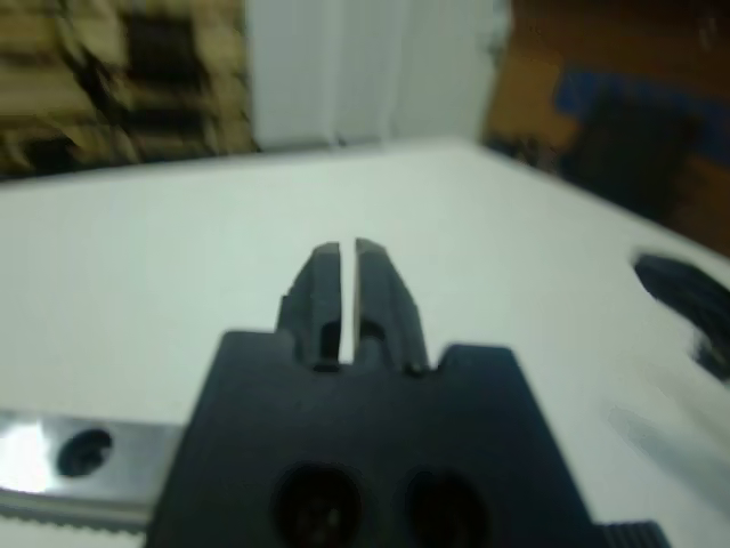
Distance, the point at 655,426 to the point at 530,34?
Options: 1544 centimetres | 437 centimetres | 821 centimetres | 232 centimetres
232 centimetres
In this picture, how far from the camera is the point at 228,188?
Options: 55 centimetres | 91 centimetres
55 centimetres
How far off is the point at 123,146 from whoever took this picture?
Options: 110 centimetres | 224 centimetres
224 centimetres
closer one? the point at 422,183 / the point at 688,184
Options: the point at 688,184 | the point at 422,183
the point at 422,183
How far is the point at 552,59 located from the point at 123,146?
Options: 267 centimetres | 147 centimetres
267 centimetres
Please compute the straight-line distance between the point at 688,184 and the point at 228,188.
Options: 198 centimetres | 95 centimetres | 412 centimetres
198 centimetres
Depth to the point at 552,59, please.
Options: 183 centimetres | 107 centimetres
183 centimetres
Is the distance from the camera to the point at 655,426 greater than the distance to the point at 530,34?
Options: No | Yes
No
